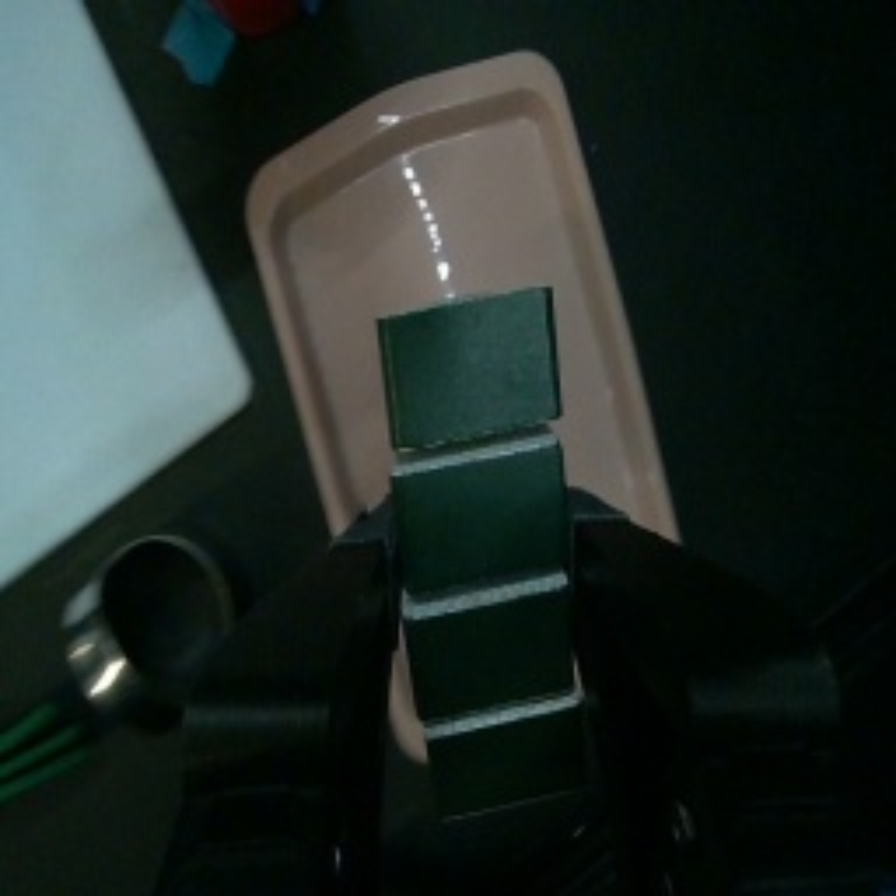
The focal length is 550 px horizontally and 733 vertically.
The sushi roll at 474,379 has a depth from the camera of 9.7 cm.
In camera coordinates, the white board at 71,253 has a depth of 23.3 cm.
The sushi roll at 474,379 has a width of 2.9 cm.
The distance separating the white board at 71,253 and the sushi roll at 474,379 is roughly 22.3 cm.
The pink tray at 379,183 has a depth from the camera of 24.9 cm.
